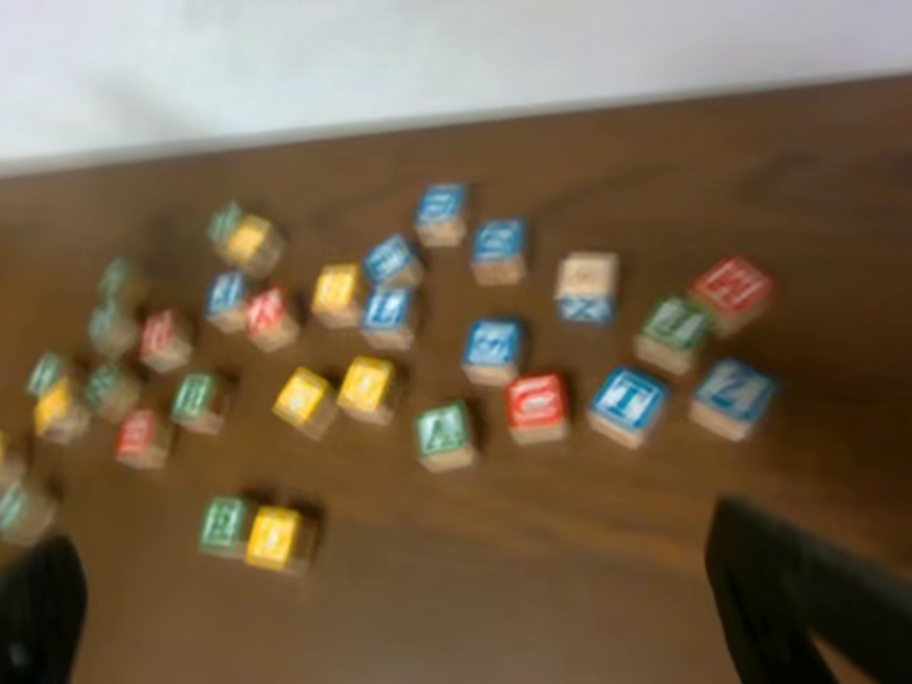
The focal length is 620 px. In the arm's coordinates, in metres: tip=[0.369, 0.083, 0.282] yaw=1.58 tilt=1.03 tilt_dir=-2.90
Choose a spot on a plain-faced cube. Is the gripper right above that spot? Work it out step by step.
Plain-faced cube: at (736, 390)
Where the gripper would land: (568, 677)
Error right in the picture ~ 0.111 m
Error up in the picture ~ 0.132 m
Picture right, in the arm's axes = (cos(yaw), sin(yaw)) = (cos(1.58), sin(1.58)) = (-0.009, 1.000)
Picture up, in the arm's axes = (-sin(yaw), cos(yaw)) = (-1.000, -0.009)
Move = error right * picture right + error up * picture up = 0.111 * (-0.009, 1.000) + 0.132 * (-1.000, -0.009) = (-0.133, 0.110) m
Goal = tip + move = (0.369, 0.083) + (-0.133, 0.110) = (0.236, 0.193) m
Distance to move = sqrt((-0.133)**2 + 0.110**2) = 0.173 m
Lined up (within 0.02 m)? 0.173 >= 0.02, so no
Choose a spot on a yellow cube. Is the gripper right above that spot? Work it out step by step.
Yellow cube: at (306, 401)
Where the gripper would land: (568, 677)
Error right in the picture ~ -0.146 m
Error up in the picture ~ 0.169 m
Picture right, in the arm's axes = (cos(yaw), sin(yaw)) = (cos(1.58), sin(1.58)) = (-0.009, 1.000)
Picture up, in the arm's axes = (-sin(yaw), cos(yaw)) = (-1.000, -0.009)
Move = error right * picture right + error up * picture up = -0.146 * (-0.009, 1.000) + 0.169 * (-1.000, -0.009) = (-0.168, -0.148) m
Goal = tip + move = (0.369, 0.083) + (-0.168, -0.148) = (0.201, -0.065) m
Distance to move = sqrt((-0.168)**2 + (-0.148)**2) = 0.224 m
Lined up (within 0.02 m)? 0.224 >= 0.02, so no
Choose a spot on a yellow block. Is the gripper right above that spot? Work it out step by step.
Yellow block: at (276, 523)
Where the gripper would land: (568, 677)
Error right in the picture ~ -0.165 m
Error up in the picture ~ 0.089 m
Picture right, in the arm's axes = (cos(yaw), sin(yaw)) = (cos(1.58), sin(1.58)) = (-0.009, 1.000)
Picture up, in the arm's axes = (-sin(yaw), cos(yaw)) = (-1.000, -0.009)
Move = error right * picture right + error up * picture up = -0.165 * (-0.009, 1.000) + 0.089 * (-1.000, -0.009) = (-0.088, -0.166) m
Goal = tip + move = (0.369, 0.083) + (-0.088, -0.166) = (0.281, -0.083) m
Distance to move = sqrt((-0.088)**2 + (-0.166)**2) = 0.188 m
Lined up (within 0.02 m)? 0.188 >= 0.02, so no
